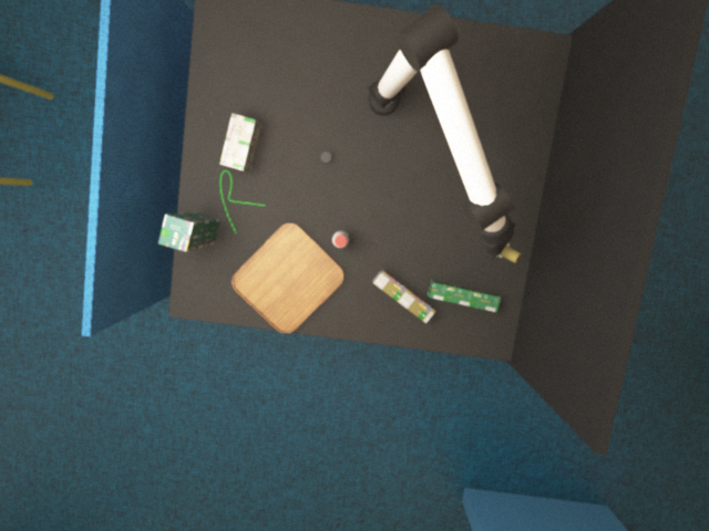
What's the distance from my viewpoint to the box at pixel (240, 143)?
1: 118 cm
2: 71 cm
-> 1
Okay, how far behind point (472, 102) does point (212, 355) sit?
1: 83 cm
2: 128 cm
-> 1
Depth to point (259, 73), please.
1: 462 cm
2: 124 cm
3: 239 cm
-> 2
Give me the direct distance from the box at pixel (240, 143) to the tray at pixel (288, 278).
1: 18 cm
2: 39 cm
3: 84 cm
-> 2
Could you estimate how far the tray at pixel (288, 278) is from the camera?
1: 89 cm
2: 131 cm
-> 2
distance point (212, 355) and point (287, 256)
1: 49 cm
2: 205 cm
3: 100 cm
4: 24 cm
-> 3
